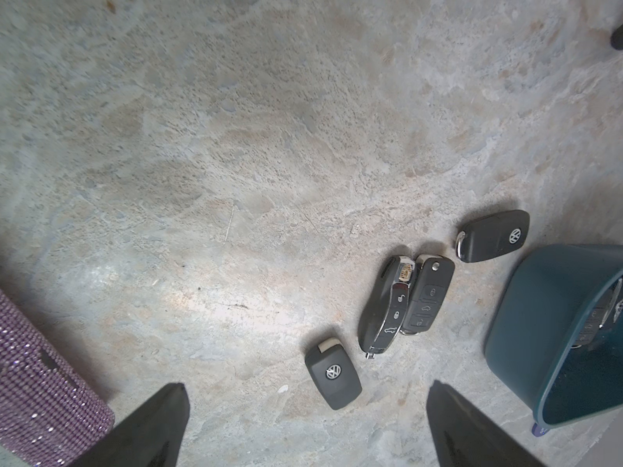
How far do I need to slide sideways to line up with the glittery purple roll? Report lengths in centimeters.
left 13.4
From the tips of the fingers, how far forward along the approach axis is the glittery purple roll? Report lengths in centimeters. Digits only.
1.6
